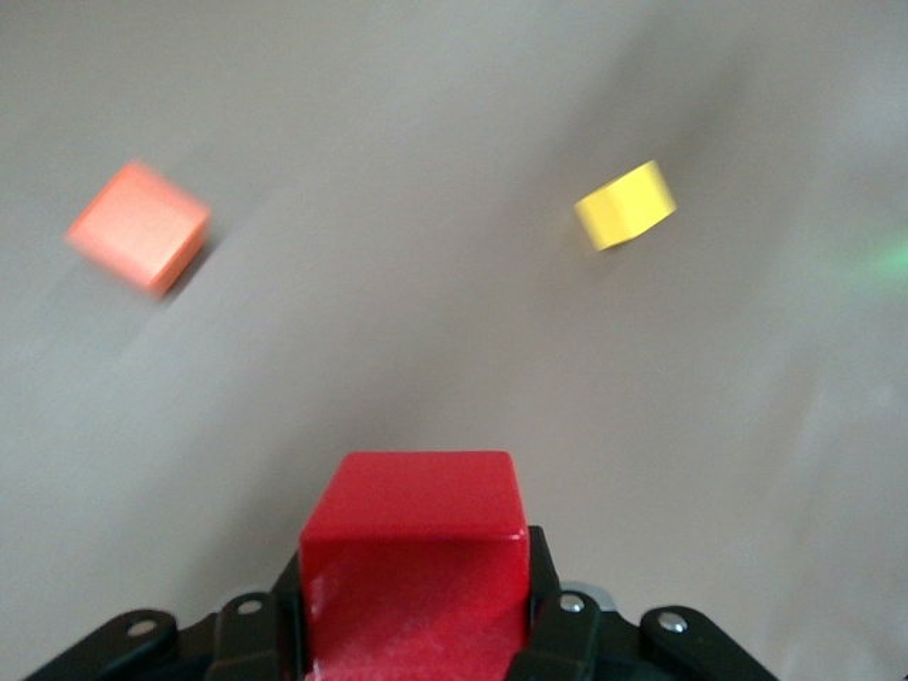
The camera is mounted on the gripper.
If the camera may only move in a straight line, which of the red block located at (414, 539) or the yellow cube located at (622, 209) is the longer trip to bump?
Answer:
The yellow cube
If a robot asked for the item further left, in the camera's view, chose wrongly, which did it take, the yellow cube located at (622, 209) or the red block located at (414, 539)?
Answer:
The yellow cube
If the image were flipped left-to-right, on which side of the yellow cube located at (622, 209) would the red block located at (414, 539) be, left or right?
Answer:
Right
